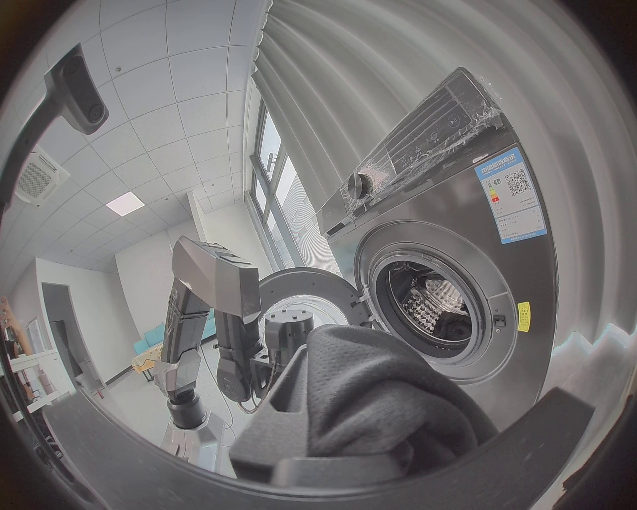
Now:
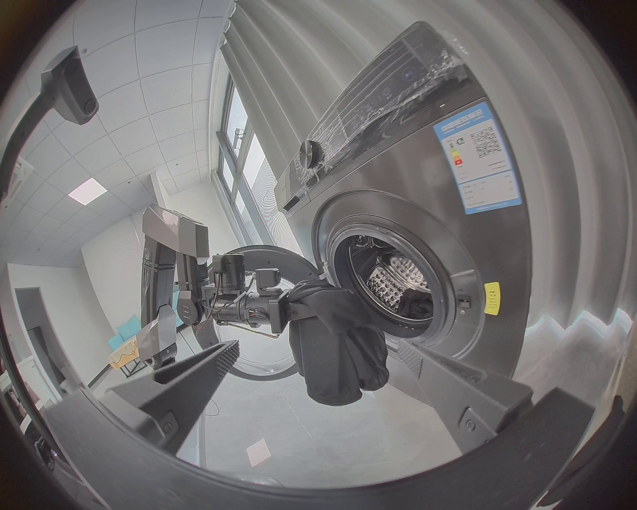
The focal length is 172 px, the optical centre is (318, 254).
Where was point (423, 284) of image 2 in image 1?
[457, 306]
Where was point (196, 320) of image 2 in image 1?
moved
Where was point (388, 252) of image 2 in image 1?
[423, 275]
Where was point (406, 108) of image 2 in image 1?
[451, 152]
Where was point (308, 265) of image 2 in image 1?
[349, 287]
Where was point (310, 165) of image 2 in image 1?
[359, 196]
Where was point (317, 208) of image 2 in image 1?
[362, 234]
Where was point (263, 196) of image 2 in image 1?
[293, 215]
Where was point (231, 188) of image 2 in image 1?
[263, 208]
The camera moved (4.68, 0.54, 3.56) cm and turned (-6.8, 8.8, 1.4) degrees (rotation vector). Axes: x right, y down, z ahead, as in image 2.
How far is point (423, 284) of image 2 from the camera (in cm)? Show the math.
In image 1: (457, 306)
Lens distortion: too large to triangulate
Estimated depth ≈ 50.9 cm
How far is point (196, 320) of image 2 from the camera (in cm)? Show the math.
In image 1: it moved, so can't triangulate
Estimated depth ≈ 25.3 cm
